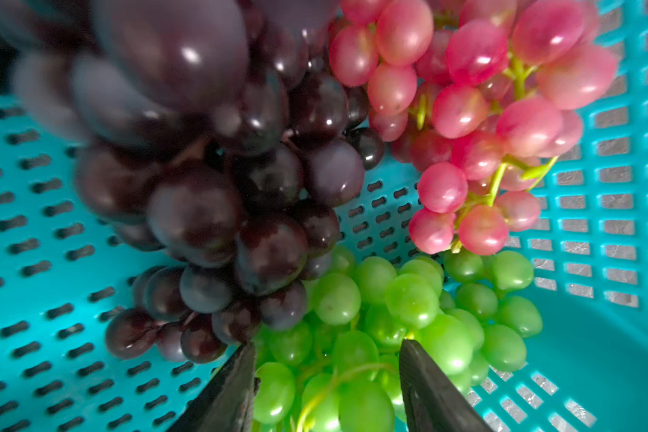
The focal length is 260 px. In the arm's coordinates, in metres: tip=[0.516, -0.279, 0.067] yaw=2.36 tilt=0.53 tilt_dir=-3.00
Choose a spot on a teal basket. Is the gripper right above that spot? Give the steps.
Teal basket: pixel (602, 390)
Spot straight below the gripper: (329, 359)
Gap right in the picture ≈ 0.110 m
Gap up in the picture ≈ -0.018 m
Picture right, in the arm's axes = (cos(yaw), sin(yaw)) = (cos(2.36), sin(2.36)) = (-0.710, 0.704)
Picture up, in the arm's axes = (-sin(yaw), cos(yaw)) = (-0.704, -0.710)
Move = gap right × picture right + gap up × picture up = 0.110 × (-0.710, 0.704) + (-0.018) × (-0.704, -0.710) = (-0.065, 0.090) m
Goal = tip + move = (0.516, -0.279) + (-0.065, 0.090) = (0.451, -0.189) m
Distance to move = √((-0.065)² + 0.090²) = 0.111 m
Lined up (within 0.02 m)? 0.111 ≥ 0.02, so no
